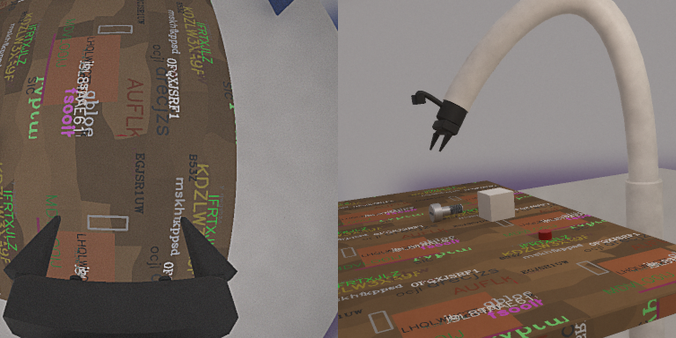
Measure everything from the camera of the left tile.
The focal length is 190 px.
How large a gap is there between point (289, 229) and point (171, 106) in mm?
1725

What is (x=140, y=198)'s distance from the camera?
235 mm

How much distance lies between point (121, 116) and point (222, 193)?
0.565 feet

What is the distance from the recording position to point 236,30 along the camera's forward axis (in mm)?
1382

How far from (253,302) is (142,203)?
5.997ft

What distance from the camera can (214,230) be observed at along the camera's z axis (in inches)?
10.13

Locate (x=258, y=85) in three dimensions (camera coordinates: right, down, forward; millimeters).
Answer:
(777, -697, 1385)

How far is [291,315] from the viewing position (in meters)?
1.518

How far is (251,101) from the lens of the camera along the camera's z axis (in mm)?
1356

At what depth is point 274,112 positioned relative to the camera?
1.407m

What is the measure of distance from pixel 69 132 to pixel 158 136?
4.55 inches

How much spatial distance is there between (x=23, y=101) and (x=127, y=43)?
0.175m

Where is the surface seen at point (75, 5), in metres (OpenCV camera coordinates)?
(-0.141, -0.300, 0.221)

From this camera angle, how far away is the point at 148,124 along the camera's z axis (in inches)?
9.46

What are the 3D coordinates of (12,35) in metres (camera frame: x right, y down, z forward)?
(-0.253, -0.255, 0.194)

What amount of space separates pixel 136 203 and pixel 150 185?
0.096ft

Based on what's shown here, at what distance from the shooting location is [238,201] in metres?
1.297

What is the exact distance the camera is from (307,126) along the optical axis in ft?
4.981
